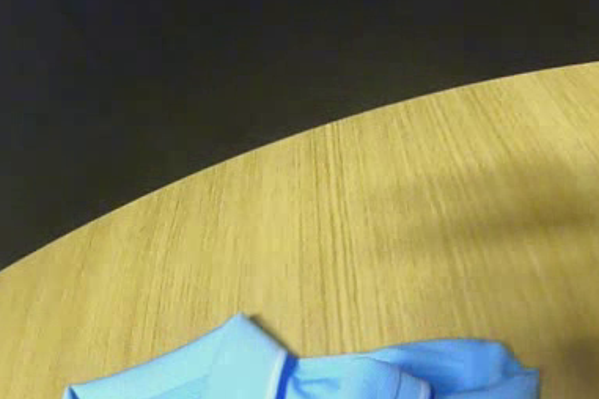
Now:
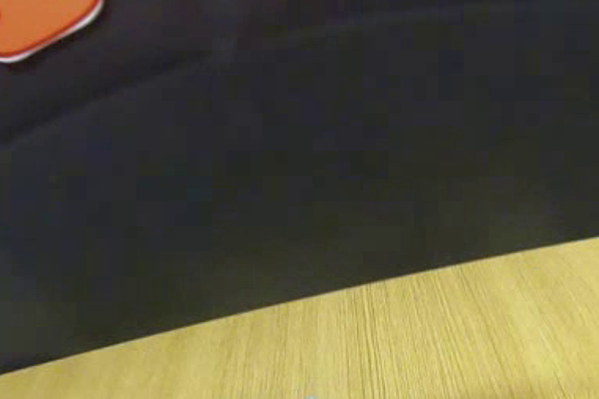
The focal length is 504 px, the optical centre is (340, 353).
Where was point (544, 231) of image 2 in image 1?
[594, 33]
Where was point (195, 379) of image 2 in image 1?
[108, 290]
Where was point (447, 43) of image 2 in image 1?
out of view
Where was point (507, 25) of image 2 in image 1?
out of view
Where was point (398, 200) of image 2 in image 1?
out of view
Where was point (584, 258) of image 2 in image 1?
out of view
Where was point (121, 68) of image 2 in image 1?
out of view
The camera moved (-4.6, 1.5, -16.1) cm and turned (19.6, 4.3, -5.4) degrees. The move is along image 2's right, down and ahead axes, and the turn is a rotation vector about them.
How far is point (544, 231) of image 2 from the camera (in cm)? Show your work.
Match in image 1: (594, 33)
Lens distortion: too large to triangulate
Estimated depth ≈ 44.8 cm
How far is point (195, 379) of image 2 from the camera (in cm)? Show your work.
Match in image 1: (108, 290)
Lens distortion: too large to triangulate
Estimated depth ≈ 47.1 cm
